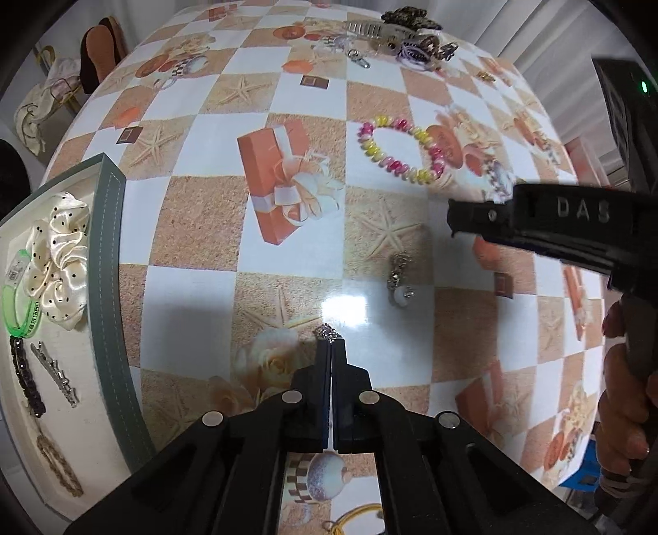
Query: Tell me the distance between the camera and the small silver charm at pixel (327, 332). Roughly is fine. Don't use digits.
Result: one hundred forty-seven millimetres
Query: What is the distance between the camera and the spot at pixel (383, 410)? Roughly is fine. Don't use digits.
Result: sixty-six millimetres
Query: Quick check: how far is the small silver charm at pixel (327, 332) from the pearl earring at pixel (399, 279)? Roughly is fine. Don't use digits.
Result: fifty-eight millimetres
Query: Checking: how far is the pearl earring at pixel (399, 279) from my camera right now? Roughly is fine. Don't use digits.
Result: one hundred sixty-one millimetres
Query: I'd like to know how much farther the spot at pixel (263, 194) is than the spot at pixel (189, 342) from where the camera is. Roughly is fine. Don't use digits.
Result: twenty-four millimetres
Query: Camera distance of the spot at pixel (483, 298)? Roughly is fine. Don't use digits.
Result: one hundred seventy-one millimetres
Query: What is the distance between the camera and the spot at pixel (467, 283)? Roughly is fine. Don't use digits.
Result: one hundred seventy millimetres
